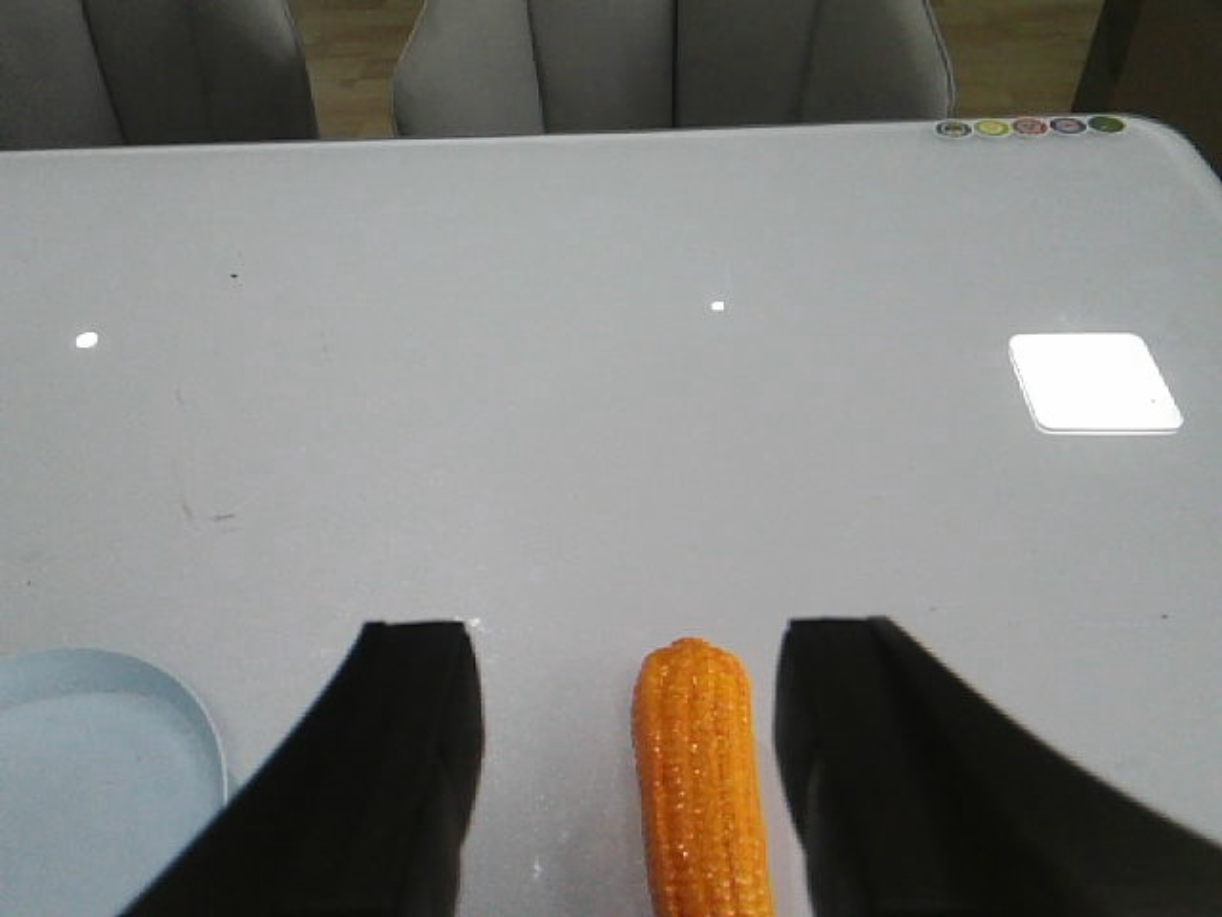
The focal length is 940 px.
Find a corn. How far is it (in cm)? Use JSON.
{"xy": [705, 774], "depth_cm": 33.0}
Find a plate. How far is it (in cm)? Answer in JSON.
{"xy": [96, 767], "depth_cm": 39.0}
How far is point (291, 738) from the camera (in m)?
0.090
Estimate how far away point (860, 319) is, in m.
0.573
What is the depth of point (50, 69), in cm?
101.2
